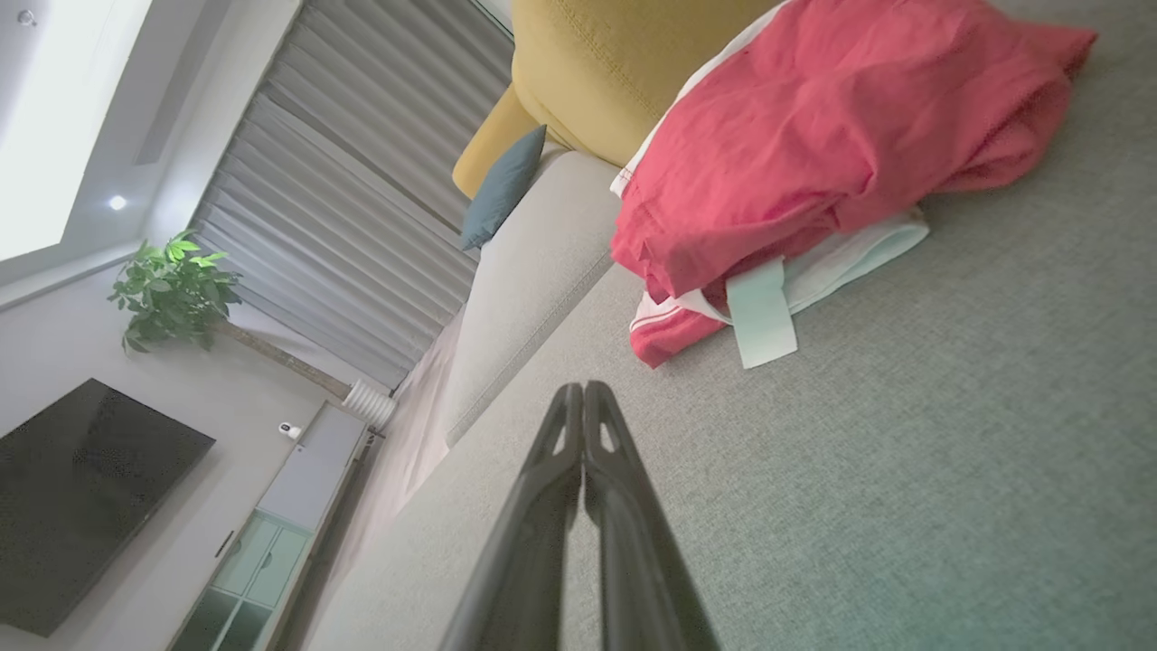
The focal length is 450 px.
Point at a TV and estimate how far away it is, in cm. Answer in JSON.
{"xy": [82, 498], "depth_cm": 195.4}
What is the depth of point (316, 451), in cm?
277.8
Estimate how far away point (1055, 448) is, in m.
0.116
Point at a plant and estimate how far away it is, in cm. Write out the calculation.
Location: (173, 289)
Edges: (138, 351), (202, 254)
Size in pixels = sqrt((202 - 138)^2 + (351 - 254)^2) = 116 px
True size: about 76.2 cm
Distance = focal length * true size / size in pixels = 450 * 76.2 / 116 = 295.6 cm
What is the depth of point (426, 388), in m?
3.094
